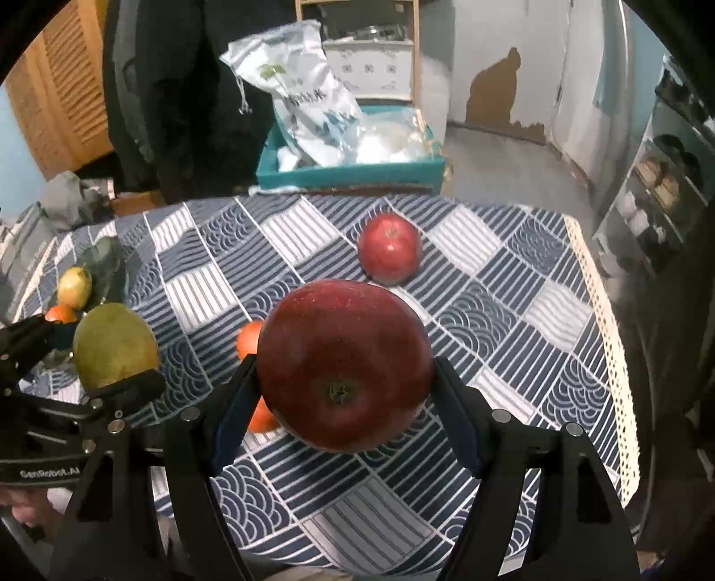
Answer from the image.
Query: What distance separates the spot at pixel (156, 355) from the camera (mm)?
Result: It's about 136 millimeters away.
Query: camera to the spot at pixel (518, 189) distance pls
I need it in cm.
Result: It's 97.6 centimeters away.
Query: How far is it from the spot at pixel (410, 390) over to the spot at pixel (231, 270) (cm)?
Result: ~27.9 centimeters
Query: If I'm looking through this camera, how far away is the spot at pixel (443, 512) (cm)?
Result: It's roughly 15.3 centimeters from the lens.
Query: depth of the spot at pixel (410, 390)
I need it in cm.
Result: Somewhere near 9.3 centimeters.
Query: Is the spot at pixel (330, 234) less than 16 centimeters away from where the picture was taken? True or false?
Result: false
